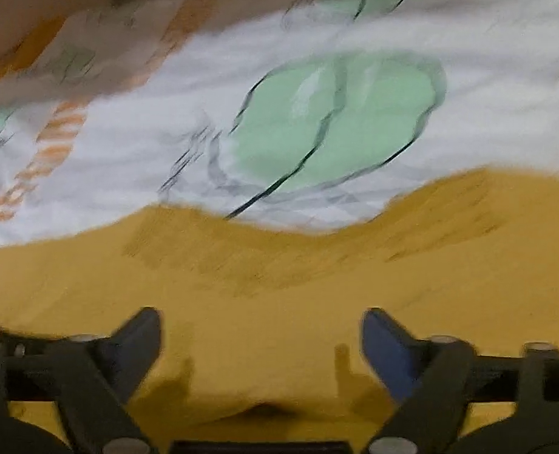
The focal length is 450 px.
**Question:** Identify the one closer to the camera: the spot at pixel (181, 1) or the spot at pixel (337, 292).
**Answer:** The spot at pixel (337, 292)

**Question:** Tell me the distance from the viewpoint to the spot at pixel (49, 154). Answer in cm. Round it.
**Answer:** 62 cm

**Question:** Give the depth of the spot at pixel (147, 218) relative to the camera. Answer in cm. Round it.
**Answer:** 39 cm

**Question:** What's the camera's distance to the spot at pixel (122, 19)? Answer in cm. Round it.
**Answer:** 99 cm

